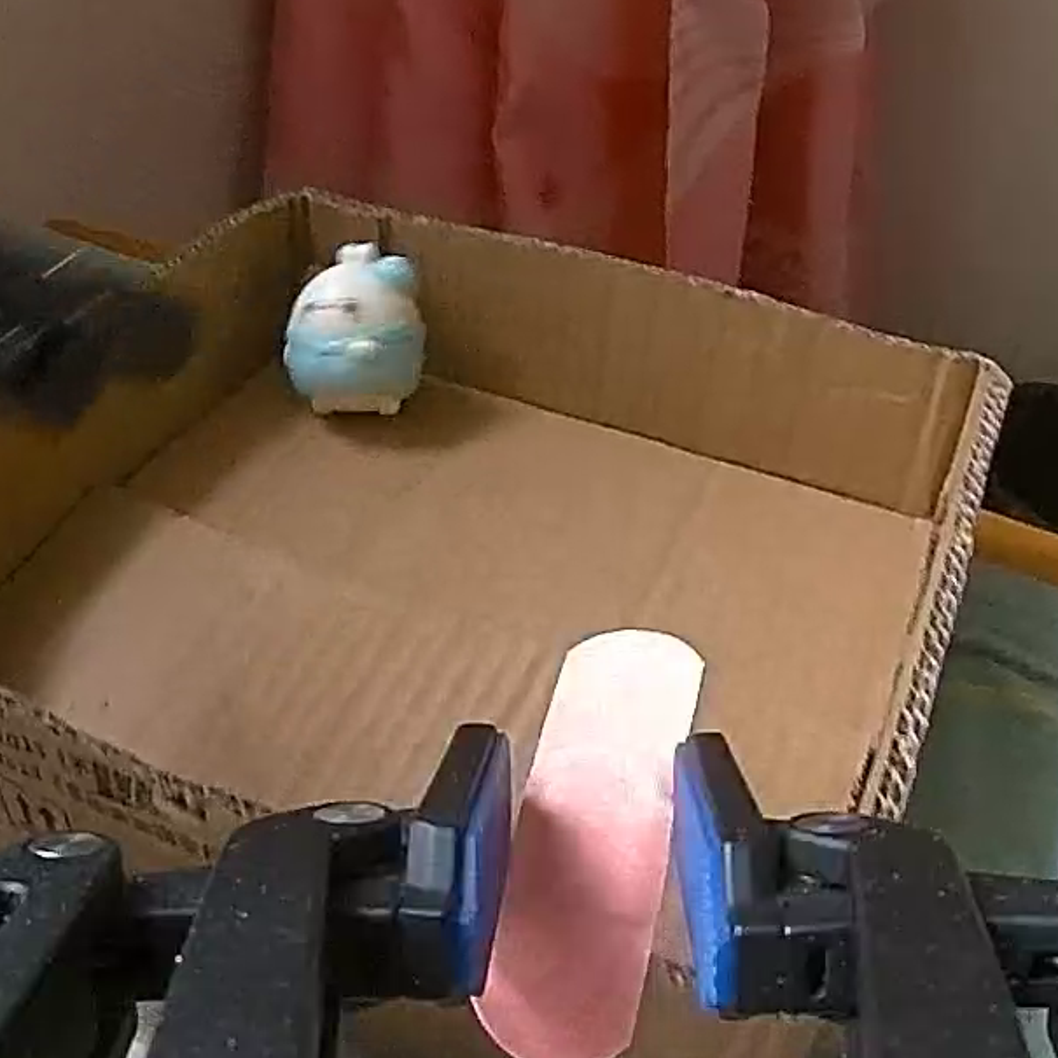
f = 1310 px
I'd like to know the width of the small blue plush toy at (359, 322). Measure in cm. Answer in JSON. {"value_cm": 4.6}
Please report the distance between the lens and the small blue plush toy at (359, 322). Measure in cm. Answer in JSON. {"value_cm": 42.4}
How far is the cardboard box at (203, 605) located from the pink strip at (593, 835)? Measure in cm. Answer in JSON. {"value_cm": 24.0}
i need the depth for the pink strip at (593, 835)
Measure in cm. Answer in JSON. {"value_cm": 14.1}
